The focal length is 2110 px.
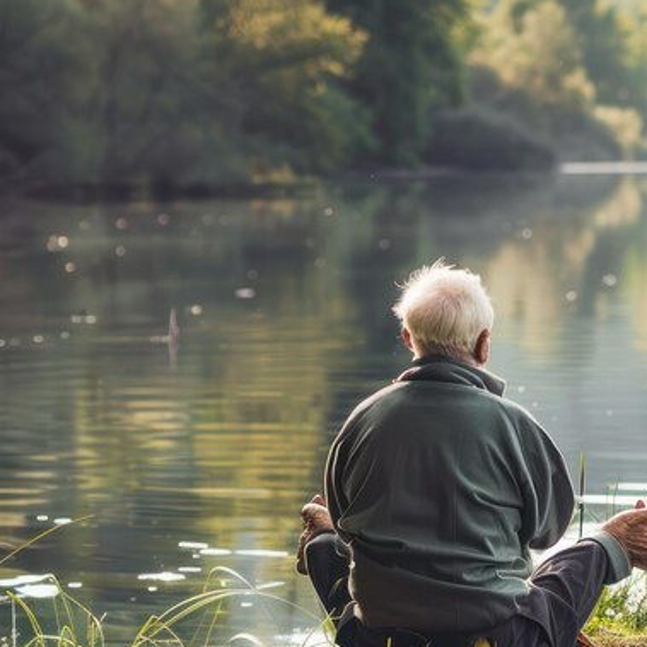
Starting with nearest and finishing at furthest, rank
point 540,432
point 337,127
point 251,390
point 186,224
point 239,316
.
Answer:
1. point 540,432
2. point 251,390
3. point 239,316
4. point 186,224
5. point 337,127

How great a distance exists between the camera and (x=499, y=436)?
546 cm

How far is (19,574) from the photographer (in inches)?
364

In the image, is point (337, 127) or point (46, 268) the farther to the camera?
point (337, 127)

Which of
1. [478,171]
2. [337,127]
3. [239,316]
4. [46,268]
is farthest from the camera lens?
[478,171]

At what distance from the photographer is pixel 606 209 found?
52.5m

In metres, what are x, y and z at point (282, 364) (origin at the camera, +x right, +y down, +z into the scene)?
(-0.35, 0.35, 18.11)

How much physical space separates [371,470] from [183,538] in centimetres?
474

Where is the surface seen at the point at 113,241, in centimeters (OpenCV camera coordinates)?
(-370, -144, 3727)

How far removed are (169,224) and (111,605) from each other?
115ft

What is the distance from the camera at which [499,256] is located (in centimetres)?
3248

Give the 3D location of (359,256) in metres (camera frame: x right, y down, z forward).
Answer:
(0.56, -1.05, 33.25)

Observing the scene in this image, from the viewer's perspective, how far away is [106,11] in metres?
50.6

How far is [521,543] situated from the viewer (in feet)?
18.5

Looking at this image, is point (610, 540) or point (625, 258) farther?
point (625, 258)

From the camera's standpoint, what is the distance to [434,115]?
70.3 meters

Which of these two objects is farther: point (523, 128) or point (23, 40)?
point (523, 128)

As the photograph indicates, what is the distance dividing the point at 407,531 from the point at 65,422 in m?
9.25

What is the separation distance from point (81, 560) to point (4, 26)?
39378 mm

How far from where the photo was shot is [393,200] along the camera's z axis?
55.4 m

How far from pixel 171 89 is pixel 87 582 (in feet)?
146

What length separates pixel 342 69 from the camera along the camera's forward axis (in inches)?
2355

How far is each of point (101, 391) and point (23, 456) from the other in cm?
336
